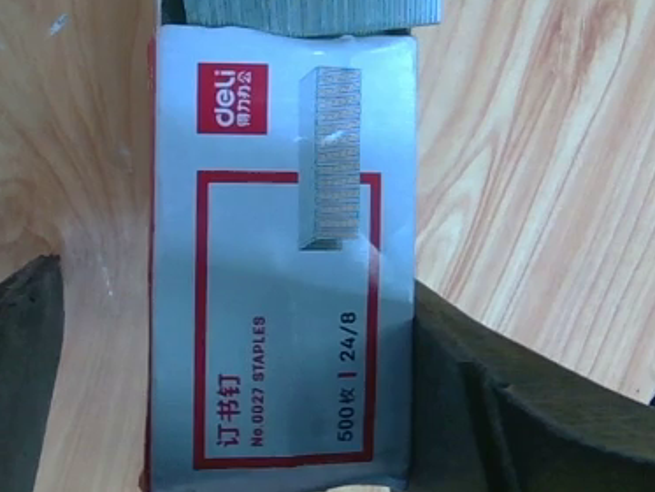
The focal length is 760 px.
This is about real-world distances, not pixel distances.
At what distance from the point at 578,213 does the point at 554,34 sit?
43 millimetres

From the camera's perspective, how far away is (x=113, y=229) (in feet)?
0.48

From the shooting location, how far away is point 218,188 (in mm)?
104

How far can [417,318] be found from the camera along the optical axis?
115mm

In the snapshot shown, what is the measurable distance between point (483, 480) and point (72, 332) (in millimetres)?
97

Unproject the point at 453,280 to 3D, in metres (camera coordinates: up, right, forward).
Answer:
(-0.007, 0.027, 0.175)

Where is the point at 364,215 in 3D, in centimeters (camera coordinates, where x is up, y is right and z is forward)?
(0.5, 0.5, 11.0)

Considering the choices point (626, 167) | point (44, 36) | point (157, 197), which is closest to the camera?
point (157, 197)

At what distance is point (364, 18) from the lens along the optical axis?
10.4 centimetres

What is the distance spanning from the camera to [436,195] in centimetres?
16.3

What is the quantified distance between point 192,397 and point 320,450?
0.79 inches

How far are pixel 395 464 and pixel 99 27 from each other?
8.6 centimetres

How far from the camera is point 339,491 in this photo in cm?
19.9

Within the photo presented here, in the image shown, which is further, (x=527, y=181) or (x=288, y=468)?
(x=527, y=181)

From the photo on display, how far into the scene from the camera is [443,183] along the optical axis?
16.2 cm

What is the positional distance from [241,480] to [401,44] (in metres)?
0.07

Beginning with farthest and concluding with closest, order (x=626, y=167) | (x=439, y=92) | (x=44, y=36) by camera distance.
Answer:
(x=626, y=167) → (x=439, y=92) → (x=44, y=36)

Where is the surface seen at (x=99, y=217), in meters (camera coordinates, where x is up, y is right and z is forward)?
(0.006, -0.045, 0.144)

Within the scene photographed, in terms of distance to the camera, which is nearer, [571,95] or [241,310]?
[241,310]

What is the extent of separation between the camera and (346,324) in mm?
111

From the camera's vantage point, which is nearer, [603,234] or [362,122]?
[362,122]

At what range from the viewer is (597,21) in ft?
0.50

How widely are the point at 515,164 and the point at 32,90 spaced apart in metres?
0.10
